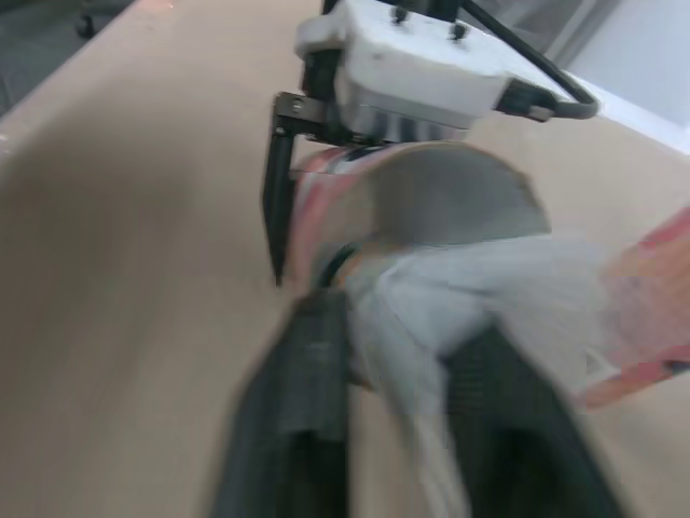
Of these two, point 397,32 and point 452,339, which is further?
point 397,32

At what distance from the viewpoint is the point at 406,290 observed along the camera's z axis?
0.253 ft

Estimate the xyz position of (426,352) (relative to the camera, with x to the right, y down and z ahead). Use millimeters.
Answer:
(13, 15, 70)

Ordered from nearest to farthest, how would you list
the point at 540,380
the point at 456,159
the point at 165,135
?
the point at 540,380
the point at 456,159
the point at 165,135

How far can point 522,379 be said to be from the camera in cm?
6.4

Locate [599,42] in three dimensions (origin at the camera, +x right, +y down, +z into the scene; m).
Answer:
(0.565, -0.490, 0.928)

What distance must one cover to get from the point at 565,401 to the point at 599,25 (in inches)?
45.50

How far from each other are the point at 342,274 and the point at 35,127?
0.781ft

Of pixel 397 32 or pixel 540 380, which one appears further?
pixel 397 32

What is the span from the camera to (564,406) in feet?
0.21

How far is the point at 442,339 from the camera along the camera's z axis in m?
0.07

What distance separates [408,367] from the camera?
70mm

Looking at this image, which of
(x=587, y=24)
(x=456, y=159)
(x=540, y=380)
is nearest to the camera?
(x=540, y=380)

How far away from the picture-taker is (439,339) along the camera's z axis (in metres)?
0.07

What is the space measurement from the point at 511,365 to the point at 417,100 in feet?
0.27

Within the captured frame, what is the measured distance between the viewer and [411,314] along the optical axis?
0.07 metres

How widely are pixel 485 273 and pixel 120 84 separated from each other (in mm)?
299

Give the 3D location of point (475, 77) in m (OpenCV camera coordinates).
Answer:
(0.036, -0.051, 0.115)

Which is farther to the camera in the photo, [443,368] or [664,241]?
[664,241]

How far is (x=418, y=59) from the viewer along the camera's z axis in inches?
4.34

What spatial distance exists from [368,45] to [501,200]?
2.07 inches

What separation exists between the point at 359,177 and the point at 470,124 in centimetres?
4.6

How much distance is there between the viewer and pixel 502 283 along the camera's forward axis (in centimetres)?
8.1
